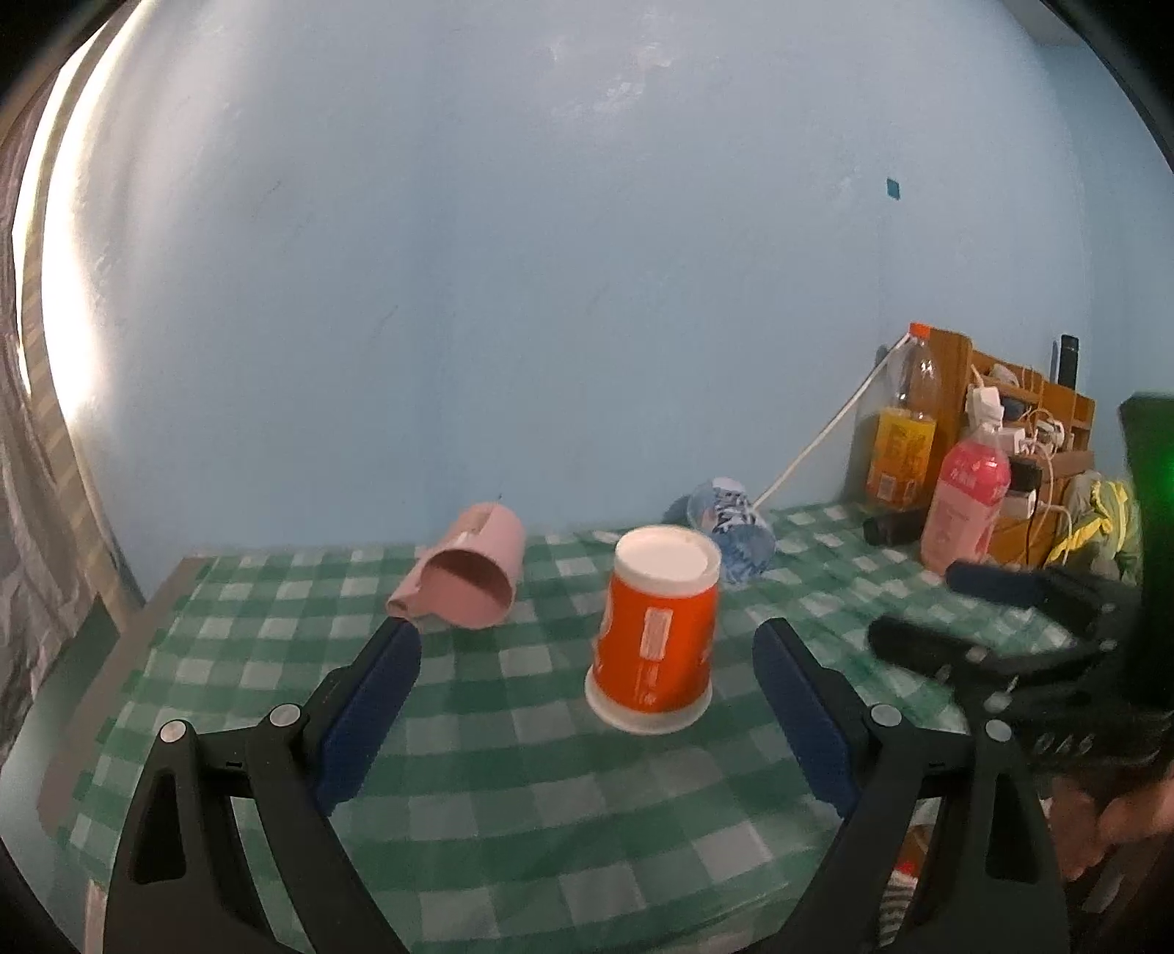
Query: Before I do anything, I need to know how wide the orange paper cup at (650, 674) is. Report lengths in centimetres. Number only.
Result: 6.5
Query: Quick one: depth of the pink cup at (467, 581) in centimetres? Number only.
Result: 37.2
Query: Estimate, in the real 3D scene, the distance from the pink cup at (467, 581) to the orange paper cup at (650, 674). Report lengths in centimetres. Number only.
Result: 19.2
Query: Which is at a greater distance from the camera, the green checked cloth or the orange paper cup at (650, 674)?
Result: orange paper cup
